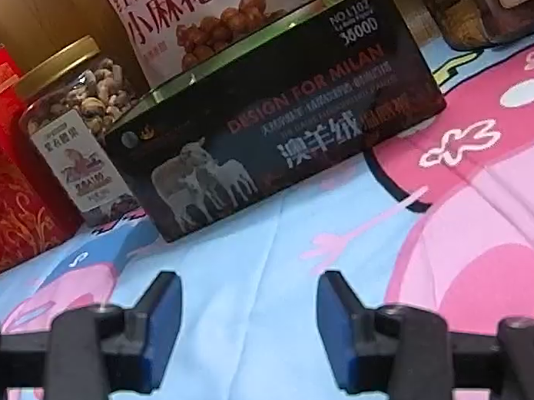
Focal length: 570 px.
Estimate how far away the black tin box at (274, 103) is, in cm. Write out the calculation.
True size ≈ 19.4 cm
Opposite edges: (125, 180), (411, 34)
Size in the image = √((411 − 125)² + (180 − 34)²) = 321 px
Depth = focal length × true size ÷ size in the image = 570 × 19.4 ÷ 321 = 34.4 cm
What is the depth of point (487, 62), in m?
0.335
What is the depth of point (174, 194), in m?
0.355
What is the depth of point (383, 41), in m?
0.305
